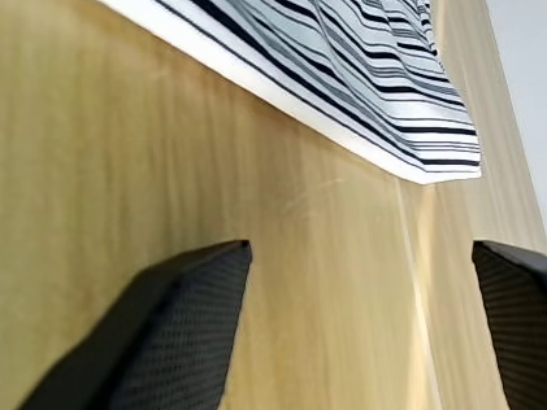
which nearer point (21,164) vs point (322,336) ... point (21,164)
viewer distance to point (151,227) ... 11 cm
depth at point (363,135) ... 19 cm
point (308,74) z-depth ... 16 cm
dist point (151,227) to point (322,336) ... 8 cm
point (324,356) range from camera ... 15 cm
